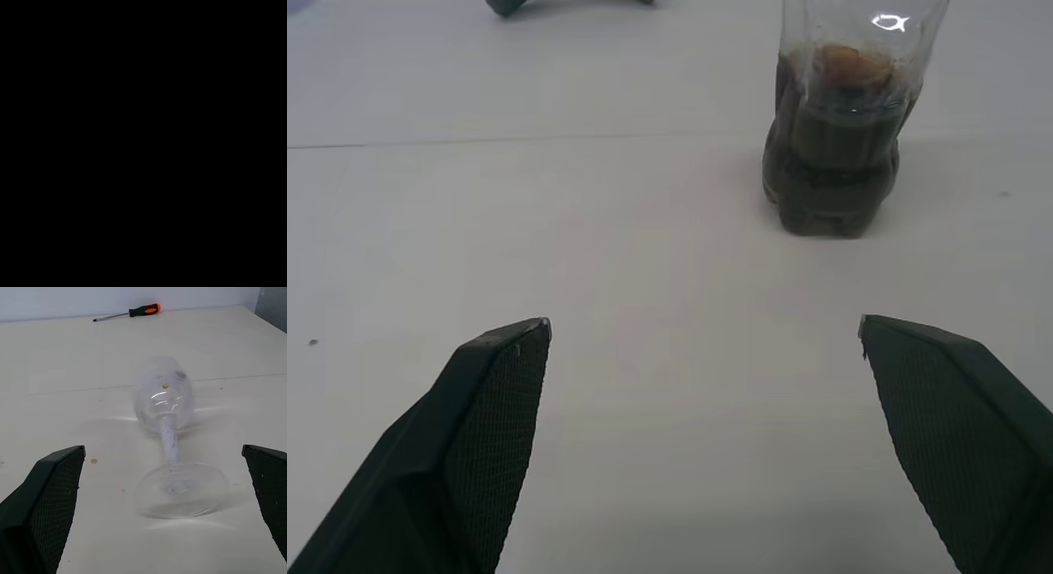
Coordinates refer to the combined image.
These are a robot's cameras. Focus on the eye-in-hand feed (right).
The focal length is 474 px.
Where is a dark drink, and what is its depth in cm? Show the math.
Location: (830, 166)
Endpoints: (776, 104), (906, 121)
Size in the image = √((906 - 776)² + (121 - 104)²) = 131 px
Real size ≈ 5.5 cm
Depth = focal length × real size / size in the image = 474 × 5.5 / 131 = 19.9 cm
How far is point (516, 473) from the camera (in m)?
0.080
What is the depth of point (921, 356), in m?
0.080
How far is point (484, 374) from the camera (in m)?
0.070
